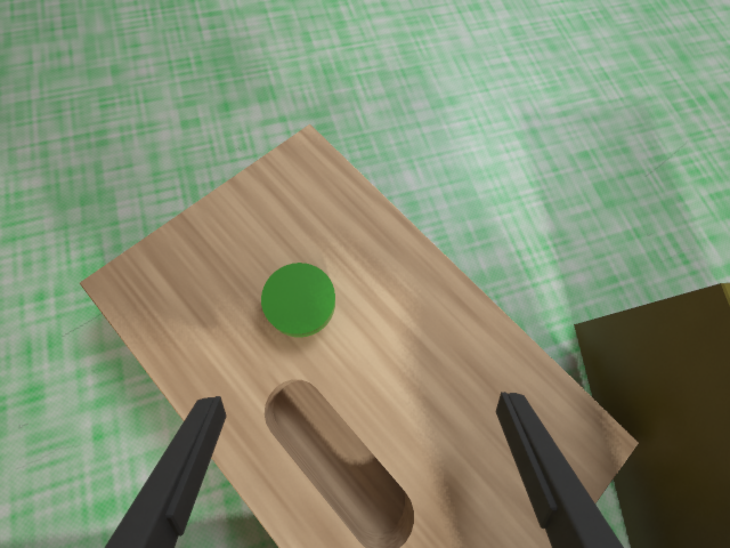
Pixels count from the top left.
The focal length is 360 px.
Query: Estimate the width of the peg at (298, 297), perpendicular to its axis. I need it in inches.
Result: 1.1 inches
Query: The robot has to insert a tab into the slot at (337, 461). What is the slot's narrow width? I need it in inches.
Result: 0.9 inches
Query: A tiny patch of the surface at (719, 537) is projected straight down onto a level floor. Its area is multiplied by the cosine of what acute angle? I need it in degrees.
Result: 90 deg
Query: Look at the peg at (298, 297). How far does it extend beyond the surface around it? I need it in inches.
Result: 0.3 inches
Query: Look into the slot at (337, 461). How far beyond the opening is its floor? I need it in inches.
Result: 0.7 inches
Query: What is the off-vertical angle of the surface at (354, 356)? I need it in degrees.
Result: 90 deg
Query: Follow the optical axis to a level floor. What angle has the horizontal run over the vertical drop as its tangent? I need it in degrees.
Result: 18 deg
